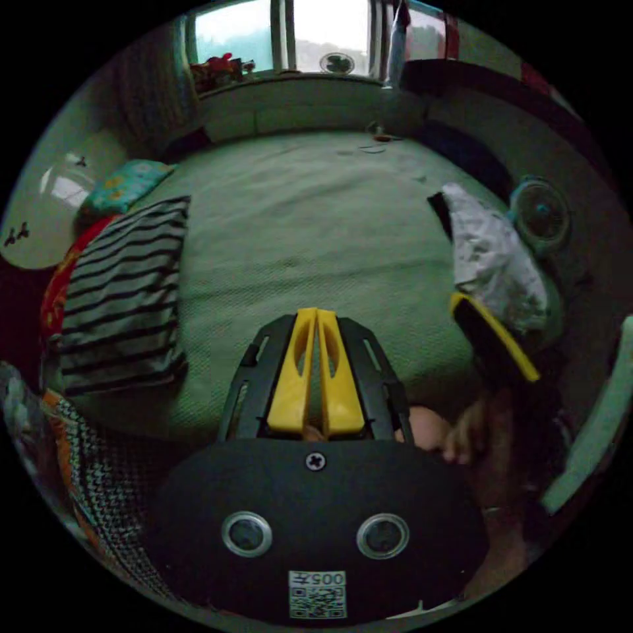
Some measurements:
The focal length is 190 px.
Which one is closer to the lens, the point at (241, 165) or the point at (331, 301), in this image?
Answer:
point at (331, 301)
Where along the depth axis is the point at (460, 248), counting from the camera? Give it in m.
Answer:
0.311
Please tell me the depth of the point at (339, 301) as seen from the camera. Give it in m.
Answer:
0.298
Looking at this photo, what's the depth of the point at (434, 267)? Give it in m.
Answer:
0.324
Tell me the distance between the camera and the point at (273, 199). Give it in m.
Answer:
0.415
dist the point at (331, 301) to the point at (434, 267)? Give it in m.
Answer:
0.226
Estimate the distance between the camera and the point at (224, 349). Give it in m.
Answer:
0.273
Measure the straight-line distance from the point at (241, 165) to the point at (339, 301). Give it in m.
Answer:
0.741
